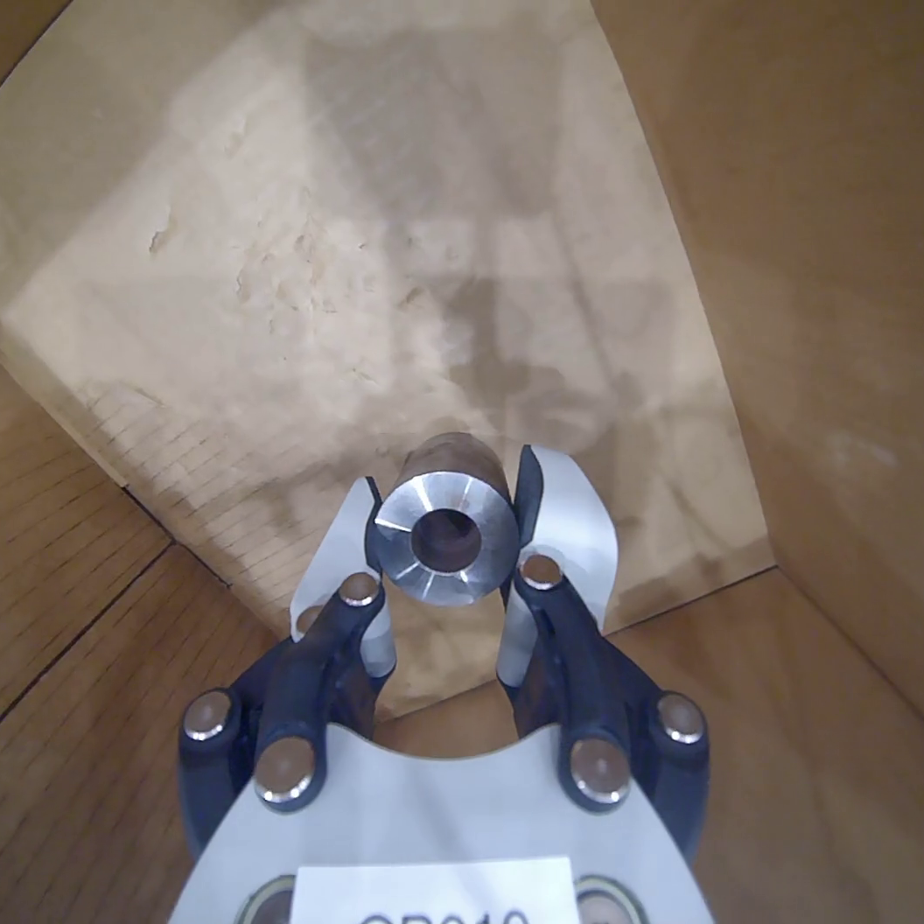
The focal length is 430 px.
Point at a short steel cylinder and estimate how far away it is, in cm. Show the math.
Location: (448, 543)
Opposite edges: (377, 538), (509, 505)
Size in the image = sqrt((509 - 377)**2 + (538 - 505)**2) = 136 px
Real size ~ 3.4 cm
Distance from the camera = focal length * real size / size in the image = 430 * 3.4 / 136 = 10.8 cm
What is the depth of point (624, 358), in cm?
14.6
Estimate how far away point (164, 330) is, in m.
0.14
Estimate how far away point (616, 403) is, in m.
0.15
